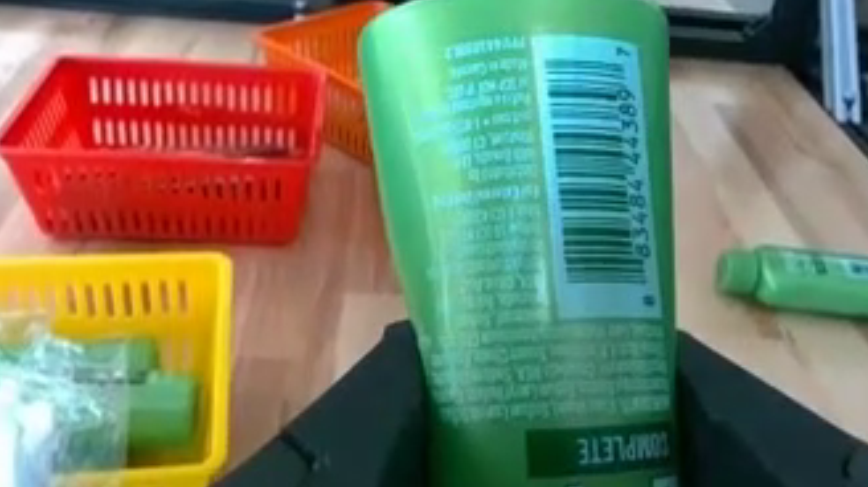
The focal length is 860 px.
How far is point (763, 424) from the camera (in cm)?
7.8
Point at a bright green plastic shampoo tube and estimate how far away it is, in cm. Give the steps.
Position in the image: (522, 205)
Edges: (420, 354), (676, 336)
Size in the image = √((676 - 420)² + (354 - 336)²) = 257 px
Actual size ≈ 2.6 cm
Depth = focal length · actual size / size in the image = 860 · 2.6 / 257 = 8.7 cm
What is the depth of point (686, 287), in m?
0.470
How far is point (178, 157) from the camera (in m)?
0.420
